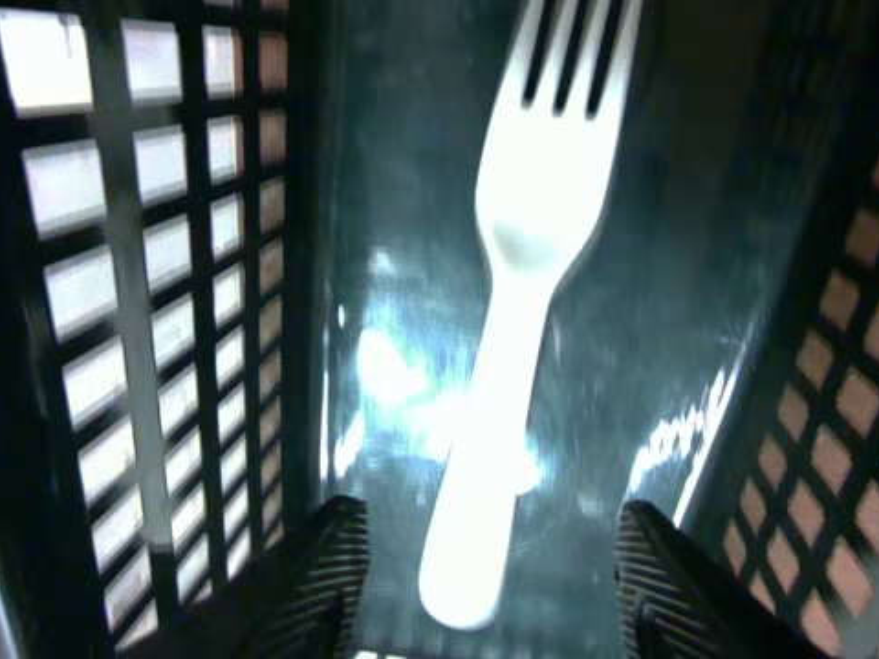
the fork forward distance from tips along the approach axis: 52 mm
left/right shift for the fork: Right: 12 mm
